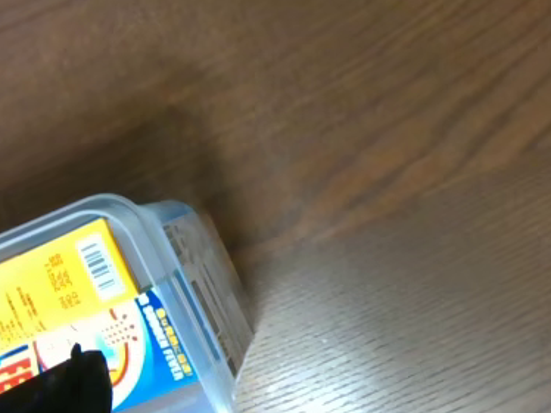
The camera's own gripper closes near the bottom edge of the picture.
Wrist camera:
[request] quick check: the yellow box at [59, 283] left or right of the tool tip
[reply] Left.
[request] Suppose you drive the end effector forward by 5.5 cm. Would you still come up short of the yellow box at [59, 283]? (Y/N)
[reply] Y.
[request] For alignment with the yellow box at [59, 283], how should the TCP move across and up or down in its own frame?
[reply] Left: 13.0 cm; down: 4.6 cm.
